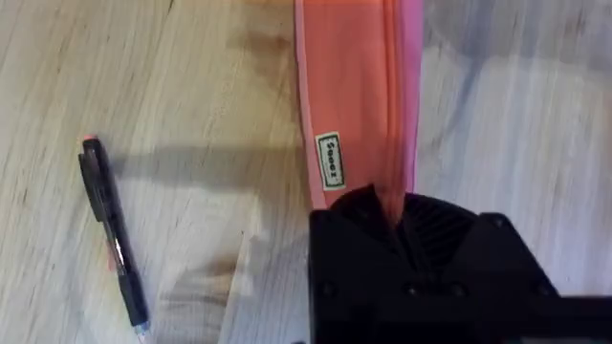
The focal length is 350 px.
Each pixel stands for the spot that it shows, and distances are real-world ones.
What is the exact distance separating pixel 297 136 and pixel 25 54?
193 mm

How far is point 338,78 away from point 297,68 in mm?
64

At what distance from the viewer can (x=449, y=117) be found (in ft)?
0.94

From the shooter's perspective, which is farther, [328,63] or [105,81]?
[105,81]

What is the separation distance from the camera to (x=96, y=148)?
0.766 feet

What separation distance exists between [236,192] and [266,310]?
0.09m

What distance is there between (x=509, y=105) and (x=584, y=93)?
7.8cm

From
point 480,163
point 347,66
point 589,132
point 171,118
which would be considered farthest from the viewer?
point 589,132

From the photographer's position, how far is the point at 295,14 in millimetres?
266

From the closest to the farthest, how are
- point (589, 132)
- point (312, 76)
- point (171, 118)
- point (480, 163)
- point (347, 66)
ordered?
point (347, 66), point (312, 76), point (171, 118), point (480, 163), point (589, 132)

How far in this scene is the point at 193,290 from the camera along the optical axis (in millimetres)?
244

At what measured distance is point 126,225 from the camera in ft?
0.79

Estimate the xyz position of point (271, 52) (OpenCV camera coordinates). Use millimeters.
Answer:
(-24, -94, 265)

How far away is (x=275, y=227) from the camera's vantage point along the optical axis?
0.26 m

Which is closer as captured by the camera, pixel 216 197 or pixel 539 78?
pixel 216 197

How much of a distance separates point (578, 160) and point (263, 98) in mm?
276

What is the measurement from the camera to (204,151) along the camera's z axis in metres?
0.25

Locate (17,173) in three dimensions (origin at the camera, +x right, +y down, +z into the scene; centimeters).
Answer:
(-18.9, -0.2, 23.1)

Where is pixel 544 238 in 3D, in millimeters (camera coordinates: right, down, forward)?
(203, 53, 293)

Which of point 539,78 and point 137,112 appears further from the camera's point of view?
point 539,78

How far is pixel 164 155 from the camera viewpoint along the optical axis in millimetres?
247

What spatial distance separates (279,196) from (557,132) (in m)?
0.25

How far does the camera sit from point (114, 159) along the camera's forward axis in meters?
0.24
